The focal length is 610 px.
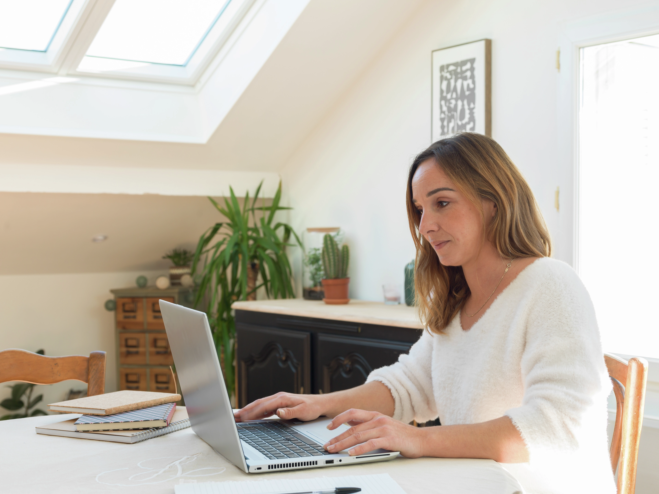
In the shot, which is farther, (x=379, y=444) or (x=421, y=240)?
(x=421, y=240)

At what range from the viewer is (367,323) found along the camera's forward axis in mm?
2506

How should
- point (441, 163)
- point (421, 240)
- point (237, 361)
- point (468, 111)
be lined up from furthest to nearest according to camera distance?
1. point (237, 361)
2. point (468, 111)
3. point (421, 240)
4. point (441, 163)

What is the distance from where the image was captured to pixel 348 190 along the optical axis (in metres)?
3.32

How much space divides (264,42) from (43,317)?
8.05ft

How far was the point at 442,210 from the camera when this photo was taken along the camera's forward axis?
53.4 inches

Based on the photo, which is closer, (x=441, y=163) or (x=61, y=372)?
(x=441, y=163)

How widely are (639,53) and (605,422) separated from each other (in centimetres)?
157

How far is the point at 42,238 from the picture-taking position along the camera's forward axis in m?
3.70

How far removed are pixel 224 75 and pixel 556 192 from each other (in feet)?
5.89

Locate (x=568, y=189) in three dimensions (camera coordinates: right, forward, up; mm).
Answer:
(916, 2344, 220)

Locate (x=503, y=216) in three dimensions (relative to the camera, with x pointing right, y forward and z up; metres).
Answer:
(0.38, 1.32, 0.07)

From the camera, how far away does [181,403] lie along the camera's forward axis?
400 centimetres

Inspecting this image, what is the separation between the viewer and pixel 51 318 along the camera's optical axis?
4.12 meters

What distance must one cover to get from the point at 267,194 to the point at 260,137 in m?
0.44

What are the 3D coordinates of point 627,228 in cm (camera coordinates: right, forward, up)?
(110, 225, 7)

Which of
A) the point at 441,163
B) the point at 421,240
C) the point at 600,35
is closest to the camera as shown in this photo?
the point at 441,163

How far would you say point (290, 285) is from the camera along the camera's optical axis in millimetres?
3562

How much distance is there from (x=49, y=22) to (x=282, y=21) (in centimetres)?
117

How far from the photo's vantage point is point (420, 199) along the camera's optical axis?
1396 mm

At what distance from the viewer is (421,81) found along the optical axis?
9.57 feet

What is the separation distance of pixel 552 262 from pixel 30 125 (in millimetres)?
2597

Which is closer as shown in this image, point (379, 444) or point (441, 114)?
point (379, 444)
